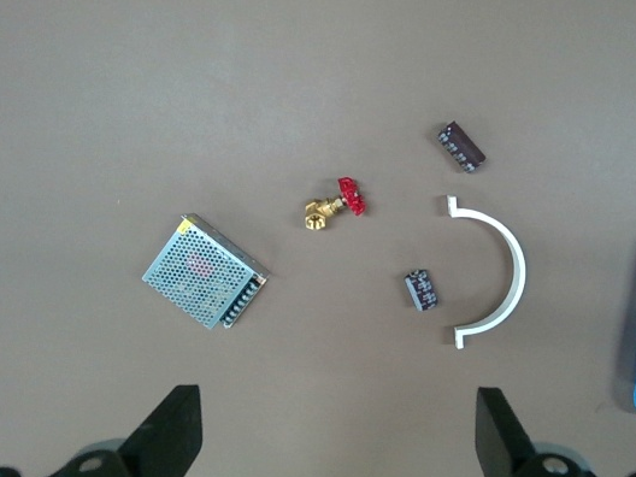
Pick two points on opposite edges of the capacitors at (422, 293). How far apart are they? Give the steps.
Actual span ≈ 5.1 cm
Opposite edges: (414, 272), (428, 309)
Apparent span = √((428 − 414)² + (309 − 272)²) = 40 px
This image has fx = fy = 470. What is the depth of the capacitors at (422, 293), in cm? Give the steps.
Distance from the camera = focal length × actual span ÷ apparent span = 470 × 5.1 ÷ 40 = 59.9 cm
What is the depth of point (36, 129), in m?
0.60
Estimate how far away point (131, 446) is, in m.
0.12
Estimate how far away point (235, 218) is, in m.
0.61
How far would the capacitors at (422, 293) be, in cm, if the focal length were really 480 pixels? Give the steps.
Distance from the camera = focal length × actual span ÷ apparent span = 480 × 5.1 ÷ 40 = 61.2 cm
